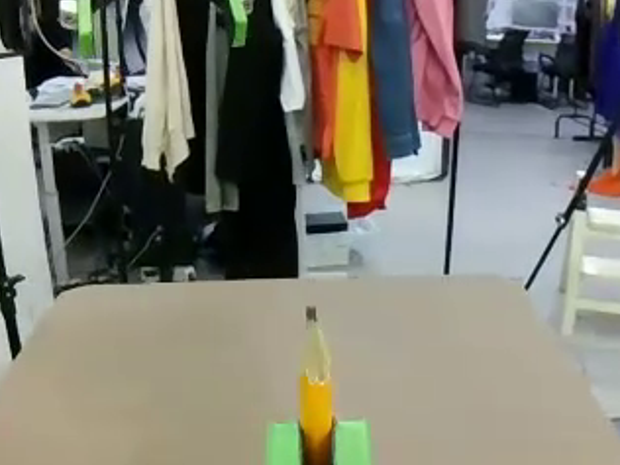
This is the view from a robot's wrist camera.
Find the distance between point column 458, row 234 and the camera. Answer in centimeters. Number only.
360
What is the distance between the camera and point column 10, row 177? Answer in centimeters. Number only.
197
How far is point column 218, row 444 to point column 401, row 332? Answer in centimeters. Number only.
27
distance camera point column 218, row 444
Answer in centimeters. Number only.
60
